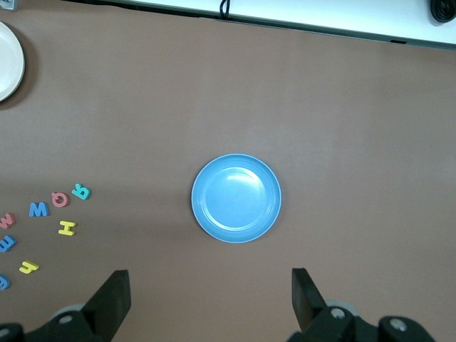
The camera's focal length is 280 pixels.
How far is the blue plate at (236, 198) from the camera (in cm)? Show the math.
True size ≈ 19.8 cm
Opposite edges: (191, 198), (281, 198)
Size in pixels = 281 - 191 = 90 px
Distance from the camera = focal length * true size / size in pixels = 280 * 19.8 / 90 = 61.6 cm
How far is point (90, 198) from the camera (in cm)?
62.4
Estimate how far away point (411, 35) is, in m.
0.636
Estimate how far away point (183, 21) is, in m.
0.629
